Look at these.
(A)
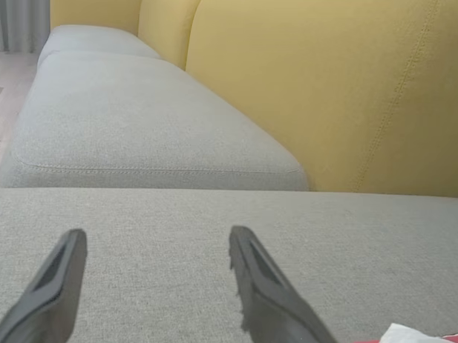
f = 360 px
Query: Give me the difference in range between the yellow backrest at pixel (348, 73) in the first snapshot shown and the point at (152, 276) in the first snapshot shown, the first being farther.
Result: 45.5 centimeters.
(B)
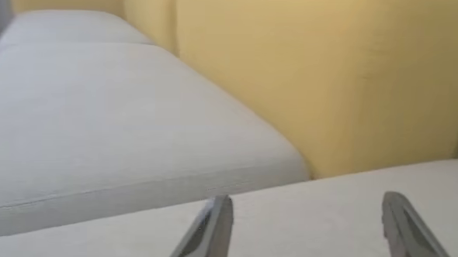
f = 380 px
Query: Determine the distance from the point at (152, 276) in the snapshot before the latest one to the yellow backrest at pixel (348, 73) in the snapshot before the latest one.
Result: 59.1 centimeters.
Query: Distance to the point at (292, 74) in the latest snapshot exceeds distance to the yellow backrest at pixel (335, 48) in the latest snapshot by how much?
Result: 13.3 centimeters.
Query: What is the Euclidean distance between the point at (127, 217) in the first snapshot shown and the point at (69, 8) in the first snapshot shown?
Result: 270.7 centimeters.
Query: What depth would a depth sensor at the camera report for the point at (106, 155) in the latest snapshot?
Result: 59.1 centimeters.
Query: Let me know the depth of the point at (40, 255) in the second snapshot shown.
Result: 34.4 centimeters.
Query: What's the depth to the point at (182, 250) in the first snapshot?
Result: 31.7 centimeters.
